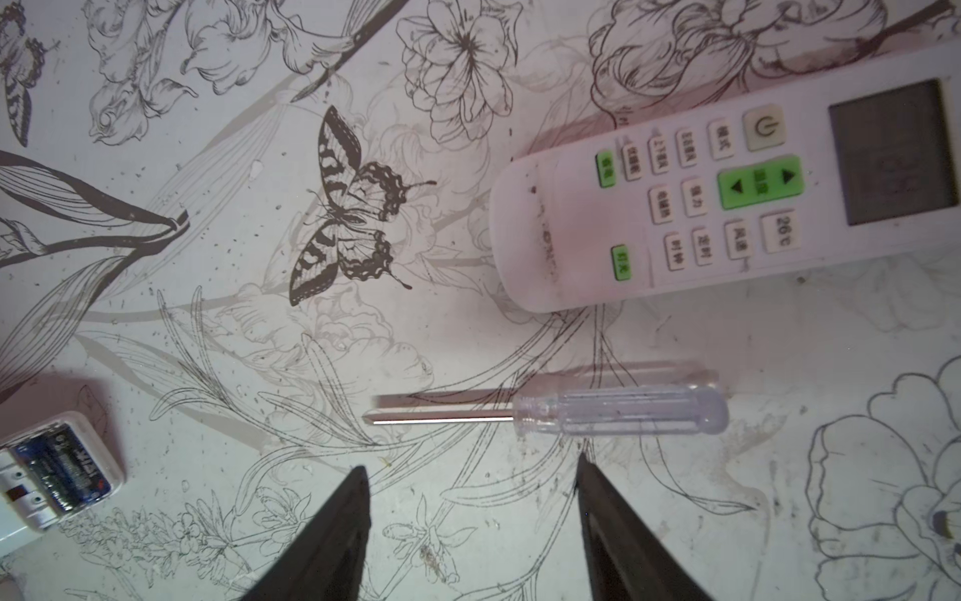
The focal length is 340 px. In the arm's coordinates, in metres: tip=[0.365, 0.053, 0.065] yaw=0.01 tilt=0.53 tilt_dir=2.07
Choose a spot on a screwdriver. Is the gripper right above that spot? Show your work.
Screwdriver: pixel (652, 407)
Where the gripper would land: (502, 415)
Offset right in the image ≈ 0.059 m
Offset up in the image ≈ 0.007 m
Image right, in the arm's axes = (cos(yaw), sin(yaw)) = (cos(0.01), sin(0.01)) = (1.000, 0.010)
Image up, in the arm's axes = (-sin(yaw), cos(yaw)) = (-0.010, 1.000)
Move = offset right × image right + offset up × image up = 0.059 × (1.000, 0.010) + 0.007 × (-0.010, 1.000) = (0.059, 0.008) m
Goal = tip + move = (0.365, 0.053) + (0.059, 0.008) = (0.424, 0.061) m
Distance to move = √(0.059² + 0.008²) = 0.060 m
Lined up (within 0.02 m)? 0.060 ≥ 0.02, so no
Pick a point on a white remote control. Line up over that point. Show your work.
White remote control: pixel (806, 174)
Where the gripper would land: (502, 415)
Offset right in the image ≈ 0.097 m
Offset up in the image ≈ 0.084 m
Image right, in the arm's axes = (cos(yaw), sin(yaw)) = (cos(0.01), sin(0.01)) = (1.000, 0.010)
Image up, in the arm's axes = (-sin(yaw), cos(yaw)) = (-0.010, 1.000)
Move = offset right × image right + offset up × image up = 0.097 × (1.000, 0.010) + 0.084 × (-0.010, 1.000) = (0.096, 0.085) m
Goal = tip + move = (0.365, 0.053) + (0.096, 0.085) = (0.461, 0.138) m
Distance to move = √(0.096² + 0.085²) = 0.128 m
Lined up before moving (within 0.02 m)? 0.128 ≥ 0.02, so no
